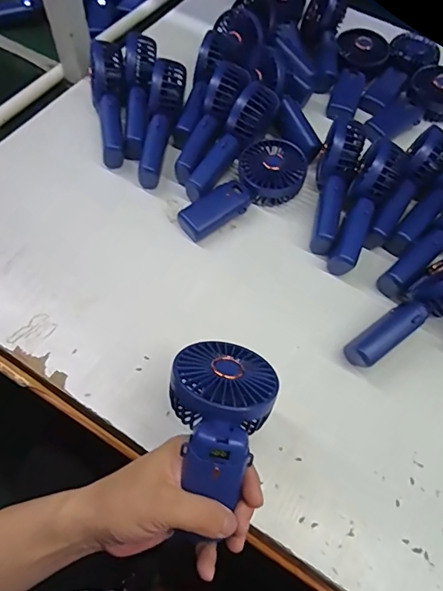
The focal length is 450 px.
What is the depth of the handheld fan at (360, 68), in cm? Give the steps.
Edge pixels: (364, 29), (351, 117)
Physical span ≈ 13.7 cm
Apparent span = sqrt((364 - 351)^2 + (117 - 29)^2) = 89 px
Depth = focal length * physical span / apparent span = 450 * 13.7 / 89 = 69.3 cm
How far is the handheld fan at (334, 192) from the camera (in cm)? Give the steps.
Edge pixels: (351, 120), (311, 251)
Physical span ≈ 17.3 cm
Apparent span = sqrt((351 - 311)^2 + (251 - 120)^2) = 137 px
Depth = focal length * physical span / apparent span = 450 * 17.3 / 137 = 56.8 cm
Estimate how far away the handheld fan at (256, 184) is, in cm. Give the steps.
Edge pixels: (177, 218), (306, 161)
Physical span ≈ 17.7 cm
Apparent span = sqrt((306 - 177)^2 + (218 - 161)^2) = 141 px
Depth = focal length * physical span / apparent span = 450 * 17.7 / 141 = 56.5 cm
